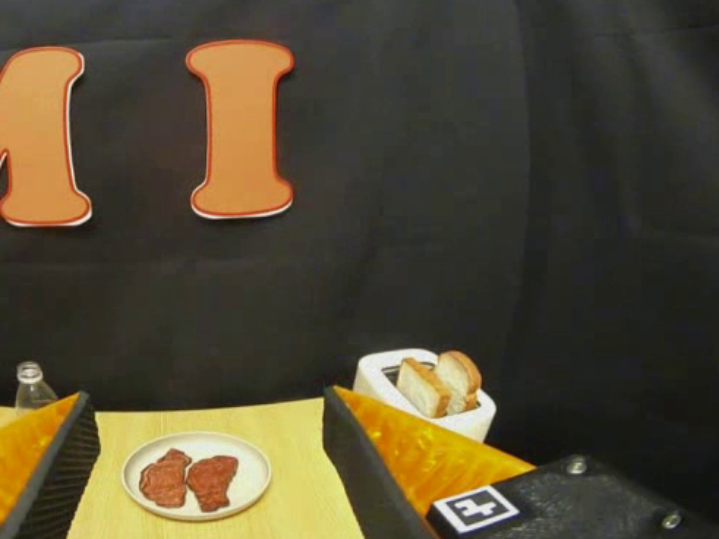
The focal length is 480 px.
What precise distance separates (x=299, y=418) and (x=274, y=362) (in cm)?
12.9

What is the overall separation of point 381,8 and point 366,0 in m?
0.028

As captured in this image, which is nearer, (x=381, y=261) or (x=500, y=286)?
(x=381, y=261)

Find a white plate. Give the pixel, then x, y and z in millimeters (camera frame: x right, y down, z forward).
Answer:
(196, 478), at (-182, 318, 540)

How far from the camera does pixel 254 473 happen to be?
57.1cm

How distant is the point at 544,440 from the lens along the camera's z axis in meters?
0.834

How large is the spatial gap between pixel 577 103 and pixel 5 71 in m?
0.928

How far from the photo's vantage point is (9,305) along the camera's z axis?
59.5 cm

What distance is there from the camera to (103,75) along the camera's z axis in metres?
0.534

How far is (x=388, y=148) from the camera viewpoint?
754mm

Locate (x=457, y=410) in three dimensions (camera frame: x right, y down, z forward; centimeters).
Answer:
(12.2, 18.3, 51.8)

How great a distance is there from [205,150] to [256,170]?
3.33 inches

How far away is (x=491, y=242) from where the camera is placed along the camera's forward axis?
888mm

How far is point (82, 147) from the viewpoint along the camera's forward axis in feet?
1.833

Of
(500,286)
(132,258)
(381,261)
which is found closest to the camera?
(132,258)

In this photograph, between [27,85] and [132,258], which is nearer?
[27,85]

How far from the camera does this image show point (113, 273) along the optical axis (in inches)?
25.36

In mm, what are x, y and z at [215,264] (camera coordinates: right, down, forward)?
(-219, -7, 703)

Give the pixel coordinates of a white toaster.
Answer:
[464, 424]
